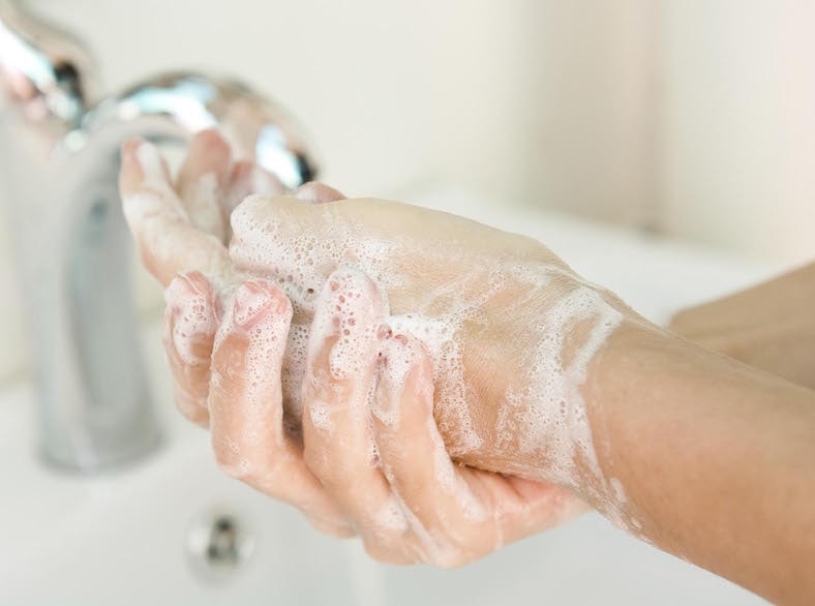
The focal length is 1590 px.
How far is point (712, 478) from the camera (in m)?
0.384
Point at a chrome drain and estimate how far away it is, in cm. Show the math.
Position in the image: (219, 545)
Edge pixels: (209, 581), (229, 510)
Span in the image = sqrt((229 - 209)^2 + (581 - 510)^2) = 74 px
Physical span ≈ 2.8 cm
Depth = focal length * physical span / span in the image = 1590 * 2.8 / 74 = 60.2 cm
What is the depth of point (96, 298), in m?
0.566
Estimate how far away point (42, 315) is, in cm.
56.6
